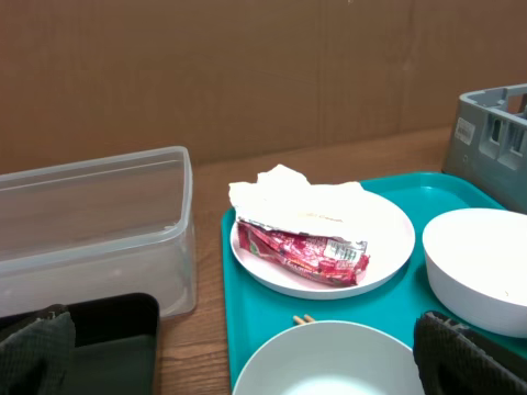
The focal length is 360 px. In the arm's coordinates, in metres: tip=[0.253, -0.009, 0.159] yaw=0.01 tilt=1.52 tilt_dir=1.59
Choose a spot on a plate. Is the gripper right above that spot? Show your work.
Plate: pixel (388, 225)
Going straight down, the gripper lands: below the image
Offset right in the image: about 0.138 m
Offset up in the image: about 0.253 m
Image right, in the arm's axes = (cos(yaw), sin(yaw)) = (cos(0.01), sin(0.01)) = (1.000, 0.010)
Image up, in the arm's axes = (-sin(yaw), cos(yaw)) = (-0.010, 1.000)
Move = offset right * image right + offset up * image up = 0.138 * (1.000, 0.010) + 0.253 * (-0.010, 1.000) = (0.135, 0.254) m
Goal = tip + move = (0.253, -0.009) + (0.135, 0.254) = (0.388, 0.245) m
Length of the move = sqrt(0.135^2 + 0.254^2) = 0.288 m
Lined up (within 0.02 m)? 0.288 >= 0.02, so no
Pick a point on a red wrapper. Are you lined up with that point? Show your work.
Red wrapper: pixel (318, 258)
Going straight down, the gripper lands: below the image
Offset right in the image: about 0.054 m
Offset up in the image: about 0.195 m
Image right, in the arm's axes = (cos(yaw), sin(yaw)) = (cos(0.01), sin(0.01)) = (1.000, 0.010)
Image up, in the arm's axes = (-sin(yaw), cos(yaw)) = (-0.010, 1.000)
Move = offset right * image right + offset up * image up = 0.054 * (1.000, 0.010) + 0.195 * (-0.010, 1.000) = (0.052, 0.196) m
Goal = tip + move = (0.253, -0.009) + (0.052, 0.196) = (0.305, 0.187) m
Length of the move = sqrt(0.052^2 + 0.196^2) = 0.203 m
Lined up (within 0.02 m)? 0.203 >= 0.02, so no
